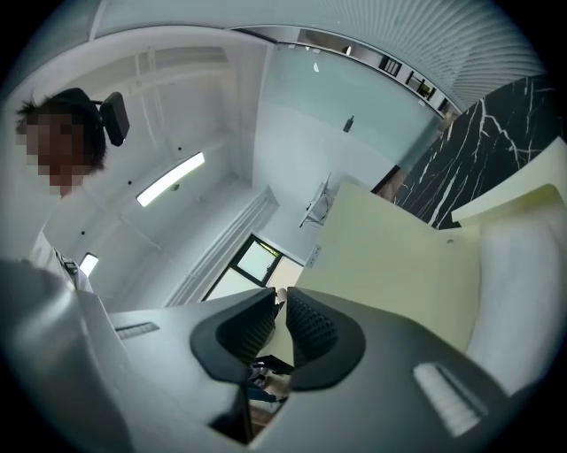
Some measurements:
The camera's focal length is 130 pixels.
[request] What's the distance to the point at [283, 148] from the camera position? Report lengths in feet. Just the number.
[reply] 8
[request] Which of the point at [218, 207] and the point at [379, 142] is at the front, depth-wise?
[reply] point at [379, 142]
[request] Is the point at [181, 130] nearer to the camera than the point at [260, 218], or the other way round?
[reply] point at [181, 130]
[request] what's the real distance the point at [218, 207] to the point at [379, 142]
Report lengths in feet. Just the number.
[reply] 11
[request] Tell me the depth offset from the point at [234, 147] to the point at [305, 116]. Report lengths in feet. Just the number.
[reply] -4
